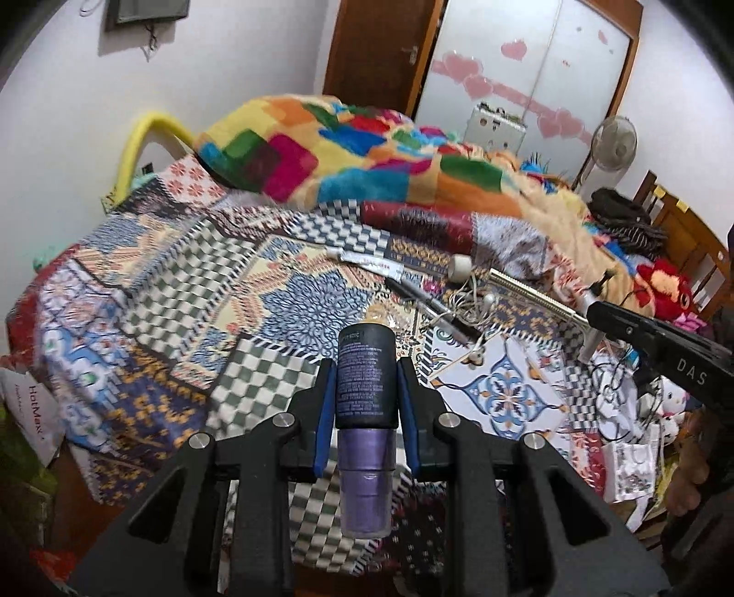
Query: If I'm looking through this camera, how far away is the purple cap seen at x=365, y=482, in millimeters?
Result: ~86 millimeters
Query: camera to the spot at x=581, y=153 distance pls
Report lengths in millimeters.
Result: ~1559 millimeters
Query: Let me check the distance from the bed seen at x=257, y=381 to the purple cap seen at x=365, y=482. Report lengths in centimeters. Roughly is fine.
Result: ~19 centimeters
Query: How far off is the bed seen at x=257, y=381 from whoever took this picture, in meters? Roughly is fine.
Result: ~0.24 meters
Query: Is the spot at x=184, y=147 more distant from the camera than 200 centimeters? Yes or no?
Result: No
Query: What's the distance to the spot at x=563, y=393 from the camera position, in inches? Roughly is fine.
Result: ~11 inches
